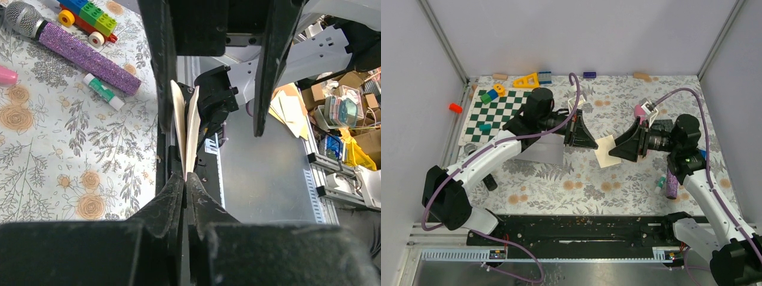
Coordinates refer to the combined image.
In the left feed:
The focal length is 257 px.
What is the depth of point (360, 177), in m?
0.91
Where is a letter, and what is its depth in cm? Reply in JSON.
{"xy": [185, 134], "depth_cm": 14.3}
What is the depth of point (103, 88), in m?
0.46
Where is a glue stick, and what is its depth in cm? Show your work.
Location: (103, 91)
Endpoints: (85, 76), (121, 107)
Span in the image = sqrt((121 - 85)^2 + (107 - 76)^2) = 48 px
Actual span: about 8.1 cm
Depth = focal length * actual span / span in the image = 257 * 8.1 / 48 = 43.4 cm
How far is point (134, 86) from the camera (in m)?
0.49
